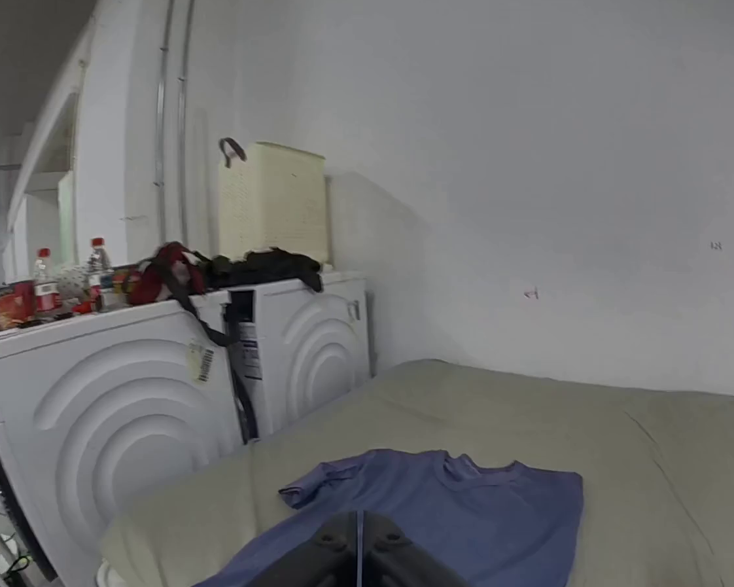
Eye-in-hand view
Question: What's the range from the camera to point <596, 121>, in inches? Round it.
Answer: 40 inches

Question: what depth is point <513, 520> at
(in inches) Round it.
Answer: 17 inches

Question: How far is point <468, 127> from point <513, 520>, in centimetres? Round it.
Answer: 125 centimetres

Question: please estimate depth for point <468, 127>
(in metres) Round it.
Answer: 1.25 metres

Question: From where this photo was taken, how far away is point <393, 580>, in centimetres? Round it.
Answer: 7 centimetres

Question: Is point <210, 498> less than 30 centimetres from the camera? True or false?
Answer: false

